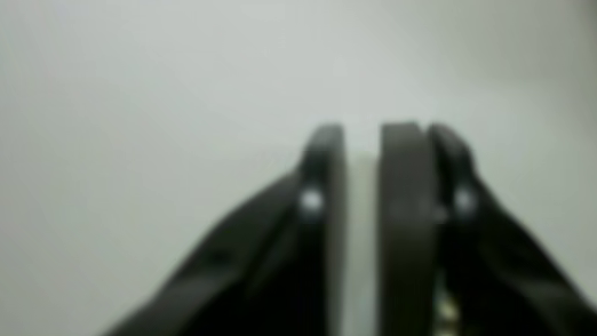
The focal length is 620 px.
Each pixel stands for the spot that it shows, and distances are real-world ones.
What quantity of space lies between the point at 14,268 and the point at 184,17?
0.192ft

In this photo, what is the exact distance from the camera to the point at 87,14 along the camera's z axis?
122 millimetres

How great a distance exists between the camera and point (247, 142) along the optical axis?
12.0 cm

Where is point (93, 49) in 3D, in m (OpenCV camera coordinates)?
(-0.038, -0.022, 0.122)

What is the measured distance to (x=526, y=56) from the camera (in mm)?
113

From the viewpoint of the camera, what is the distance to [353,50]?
11.6 centimetres

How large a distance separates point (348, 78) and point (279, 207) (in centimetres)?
3.4

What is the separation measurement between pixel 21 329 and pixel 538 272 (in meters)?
0.100

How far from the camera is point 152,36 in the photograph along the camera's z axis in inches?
4.76

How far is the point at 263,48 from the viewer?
0.118 metres

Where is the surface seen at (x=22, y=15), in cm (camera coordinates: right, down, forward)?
(-5.1, -2.8, 12.4)

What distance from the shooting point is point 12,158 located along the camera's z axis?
0.125 m

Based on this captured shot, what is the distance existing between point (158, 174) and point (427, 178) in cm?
5.3

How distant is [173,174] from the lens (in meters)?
0.122

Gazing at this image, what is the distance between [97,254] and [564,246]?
0.294ft

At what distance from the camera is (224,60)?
0.119 metres

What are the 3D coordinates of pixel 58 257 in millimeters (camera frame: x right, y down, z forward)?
(-46, 18, 125)
